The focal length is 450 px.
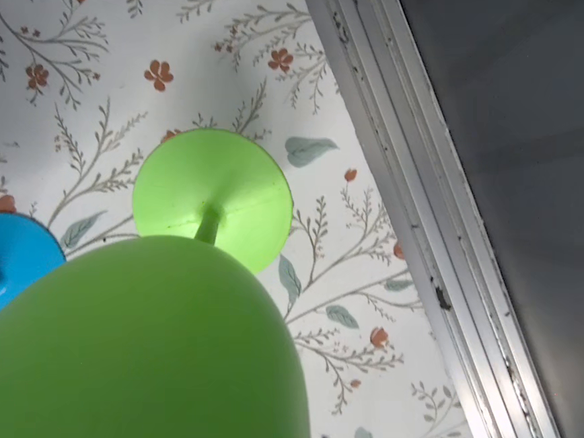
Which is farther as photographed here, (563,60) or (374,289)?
(374,289)

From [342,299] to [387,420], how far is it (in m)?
0.078

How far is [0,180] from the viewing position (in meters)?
0.276

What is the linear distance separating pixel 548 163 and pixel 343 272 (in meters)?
0.129

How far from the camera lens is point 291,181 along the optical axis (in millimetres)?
282

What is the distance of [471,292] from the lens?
1.019 ft

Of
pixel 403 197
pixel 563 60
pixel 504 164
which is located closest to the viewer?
pixel 563 60

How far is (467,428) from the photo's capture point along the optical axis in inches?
11.33

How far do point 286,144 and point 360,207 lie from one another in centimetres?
5.9

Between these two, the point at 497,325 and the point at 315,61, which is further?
the point at 497,325

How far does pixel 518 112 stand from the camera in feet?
0.771

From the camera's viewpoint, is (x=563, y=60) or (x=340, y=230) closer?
(x=563, y=60)

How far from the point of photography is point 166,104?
27.9 cm

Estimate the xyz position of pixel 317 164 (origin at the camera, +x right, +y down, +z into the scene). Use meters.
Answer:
(0.016, -0.032, 0.283)

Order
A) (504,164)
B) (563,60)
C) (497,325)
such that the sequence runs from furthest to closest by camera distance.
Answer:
(497,325) → (504,164) → (563,60)

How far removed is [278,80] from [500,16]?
12.8 centimetres

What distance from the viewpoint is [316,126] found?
0.282 metres

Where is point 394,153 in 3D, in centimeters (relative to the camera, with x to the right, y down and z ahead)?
(6.8, -4.1, 29.5)

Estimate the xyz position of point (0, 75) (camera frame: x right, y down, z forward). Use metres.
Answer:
(-0.171, -0.080, 0.275)

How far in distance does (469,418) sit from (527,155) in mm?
168

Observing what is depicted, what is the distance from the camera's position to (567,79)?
190 mm

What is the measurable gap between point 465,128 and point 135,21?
22.0 centimetres

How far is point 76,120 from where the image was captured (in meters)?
0.277
